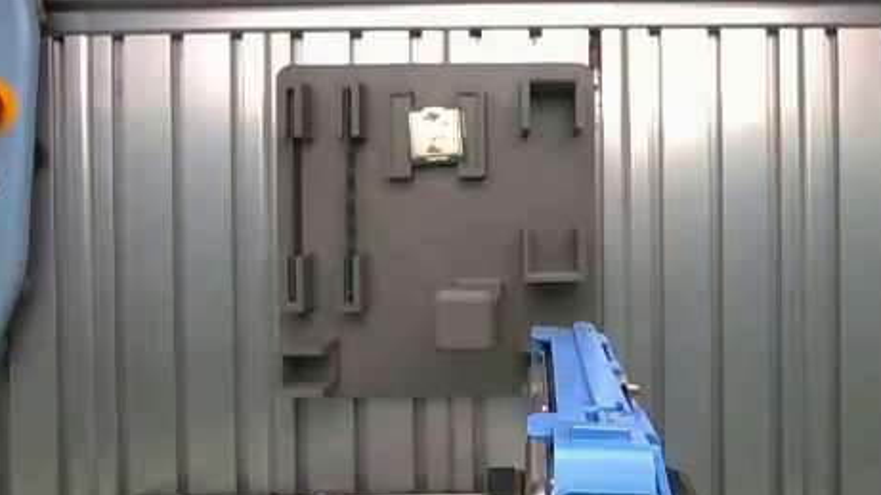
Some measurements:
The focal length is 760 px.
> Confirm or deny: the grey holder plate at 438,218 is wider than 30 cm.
no
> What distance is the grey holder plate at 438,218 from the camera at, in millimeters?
I'd estimate 493 mm.
